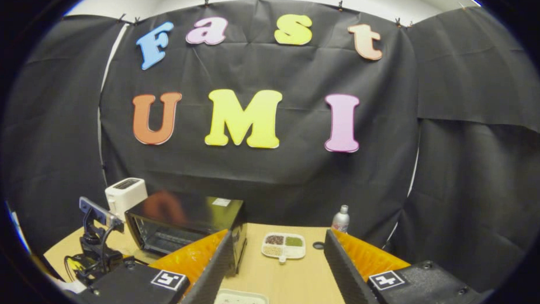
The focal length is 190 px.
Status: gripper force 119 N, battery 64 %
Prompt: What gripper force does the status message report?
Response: The status message reports a gripper force of 119 N.

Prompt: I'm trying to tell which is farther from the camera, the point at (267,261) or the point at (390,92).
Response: point at (390,92)

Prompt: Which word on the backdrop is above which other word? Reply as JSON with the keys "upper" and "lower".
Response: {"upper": "Fast", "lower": "UMI"}

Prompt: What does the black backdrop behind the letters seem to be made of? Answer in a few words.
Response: Black fabric or cloth

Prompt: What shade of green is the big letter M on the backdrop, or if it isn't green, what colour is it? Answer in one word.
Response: Yellow

